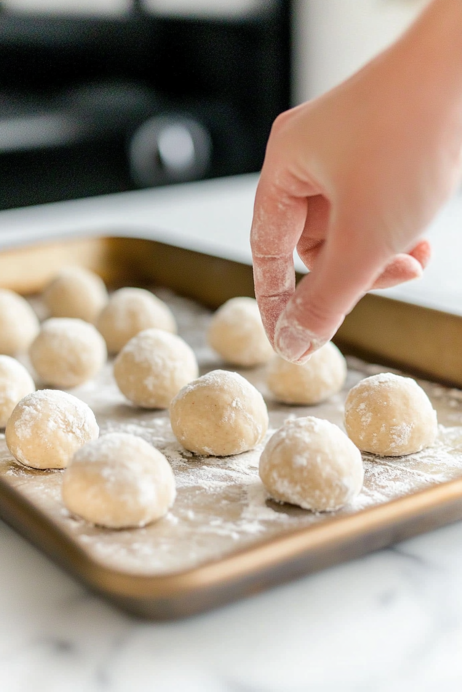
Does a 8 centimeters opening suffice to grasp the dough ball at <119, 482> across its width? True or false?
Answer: True
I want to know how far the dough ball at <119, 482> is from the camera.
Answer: About 0.434 meters
